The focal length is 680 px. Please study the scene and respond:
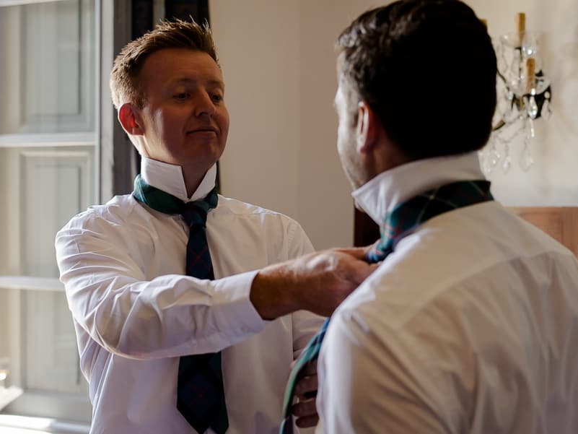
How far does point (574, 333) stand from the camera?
844 millimetres

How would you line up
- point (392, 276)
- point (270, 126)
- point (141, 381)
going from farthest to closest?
1. point (270, 126)
2. point (141, 381)
3. point (392, 276)

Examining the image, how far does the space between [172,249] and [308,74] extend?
7.56 feet

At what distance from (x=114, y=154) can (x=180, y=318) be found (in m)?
1.65

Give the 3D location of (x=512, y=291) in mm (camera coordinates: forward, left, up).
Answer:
(802, -264, -88)

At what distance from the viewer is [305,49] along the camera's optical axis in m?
3.68

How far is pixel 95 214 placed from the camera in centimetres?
157

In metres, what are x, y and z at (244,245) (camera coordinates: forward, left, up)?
(1.65, 0.11, -0.07)

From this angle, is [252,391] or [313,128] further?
[313,128]

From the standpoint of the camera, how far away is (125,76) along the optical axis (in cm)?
168

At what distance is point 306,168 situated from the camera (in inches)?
145

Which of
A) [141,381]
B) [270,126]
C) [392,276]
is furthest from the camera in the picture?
[270,126]

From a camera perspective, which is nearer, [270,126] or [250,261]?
[250,261]

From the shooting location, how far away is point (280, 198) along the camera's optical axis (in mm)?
3588

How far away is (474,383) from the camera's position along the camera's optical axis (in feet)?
2.50

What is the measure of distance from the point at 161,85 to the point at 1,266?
1.65 meters

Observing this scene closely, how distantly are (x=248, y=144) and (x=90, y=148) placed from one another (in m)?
0.86

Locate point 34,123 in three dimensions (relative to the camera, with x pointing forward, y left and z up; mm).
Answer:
(2892, 1084, 399)

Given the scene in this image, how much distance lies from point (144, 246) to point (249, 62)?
6.72ft

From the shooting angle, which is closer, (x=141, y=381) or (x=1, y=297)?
(x=141, y=381)

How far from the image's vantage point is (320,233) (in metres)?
3.60

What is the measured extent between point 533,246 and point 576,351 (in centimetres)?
14

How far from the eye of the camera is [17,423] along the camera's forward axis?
285 cm
